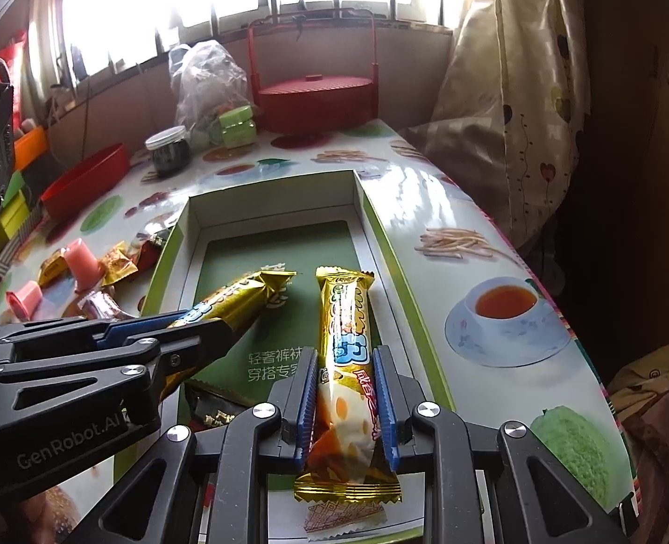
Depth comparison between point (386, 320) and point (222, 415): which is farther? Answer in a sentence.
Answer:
Point (386, 320) is further away.
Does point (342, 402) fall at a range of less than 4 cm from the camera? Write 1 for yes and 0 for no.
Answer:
0
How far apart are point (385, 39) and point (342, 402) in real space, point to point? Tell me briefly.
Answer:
Somewhere around 74.3 cm.
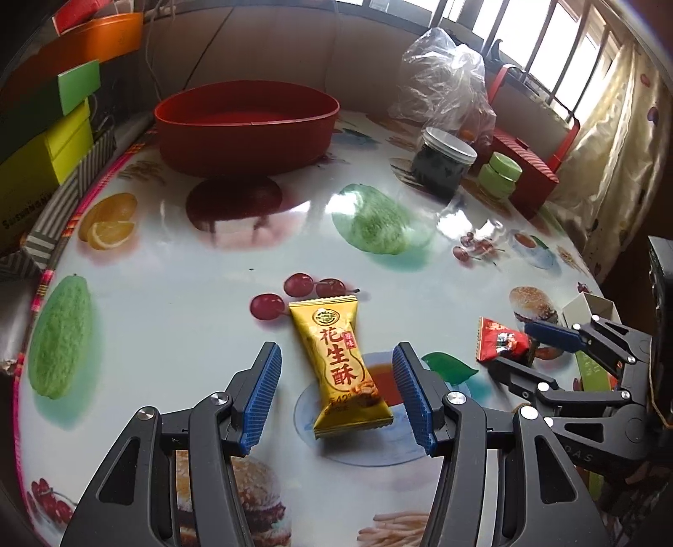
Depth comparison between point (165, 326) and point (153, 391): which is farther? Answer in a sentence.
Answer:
Point (165, 326) is further away.
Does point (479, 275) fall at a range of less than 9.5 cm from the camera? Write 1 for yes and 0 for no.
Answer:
0
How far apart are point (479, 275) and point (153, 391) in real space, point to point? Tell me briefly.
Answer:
Somewhere around 25.8 cm.
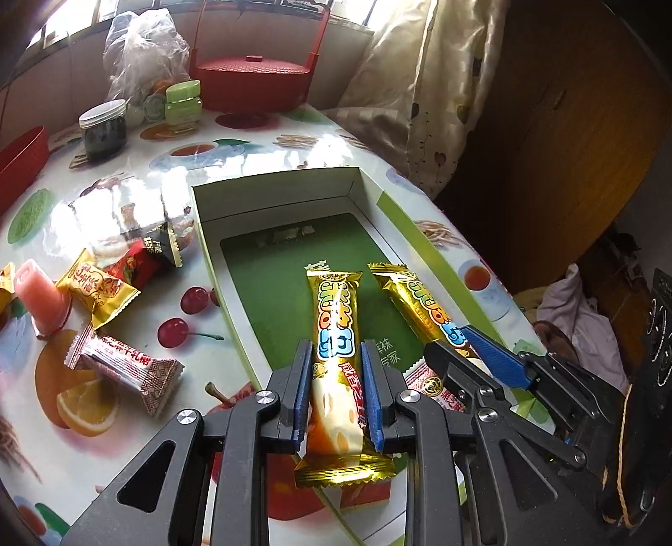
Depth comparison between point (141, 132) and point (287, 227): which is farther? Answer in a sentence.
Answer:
Point (141, 132) is further away.
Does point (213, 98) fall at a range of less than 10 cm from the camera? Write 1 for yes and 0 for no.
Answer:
0
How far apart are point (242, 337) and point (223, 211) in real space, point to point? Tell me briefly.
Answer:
Somewhere around 9.9 cm.
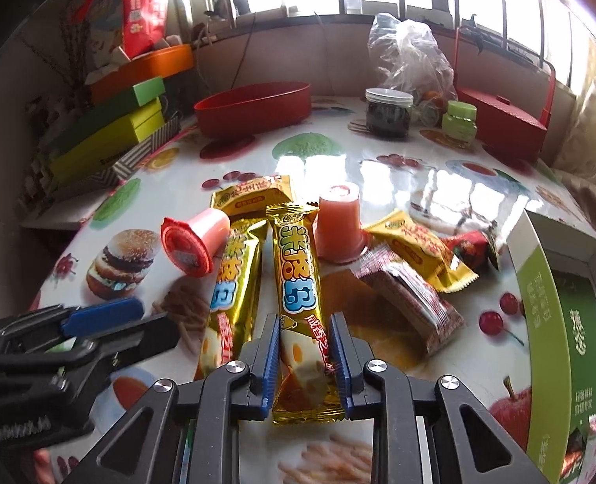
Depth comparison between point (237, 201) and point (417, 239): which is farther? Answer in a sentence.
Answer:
Point (237, 201) is further away.
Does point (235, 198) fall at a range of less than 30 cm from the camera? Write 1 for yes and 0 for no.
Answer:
1
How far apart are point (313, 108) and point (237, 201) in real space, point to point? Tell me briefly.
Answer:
Somewhere around 32.8 cm.
